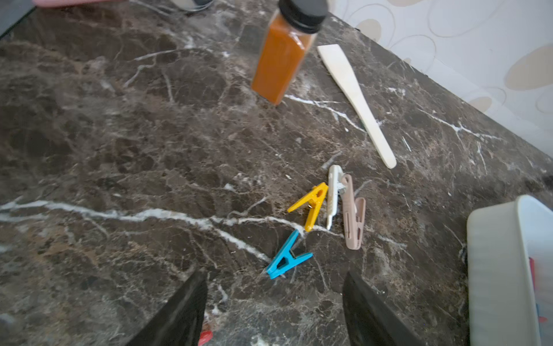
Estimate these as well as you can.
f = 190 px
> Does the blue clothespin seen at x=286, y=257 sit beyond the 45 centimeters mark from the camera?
no
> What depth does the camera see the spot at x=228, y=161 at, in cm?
Somewhere near 20.8 centimeters.
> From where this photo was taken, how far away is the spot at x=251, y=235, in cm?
19.4 centimeters from the camera.
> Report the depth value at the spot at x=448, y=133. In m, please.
The spot at x=448, y=133 sits about 0.370 meters away.
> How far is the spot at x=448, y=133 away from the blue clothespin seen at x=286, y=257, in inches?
It's about 15.6 inches.
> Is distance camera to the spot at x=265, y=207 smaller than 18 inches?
yes
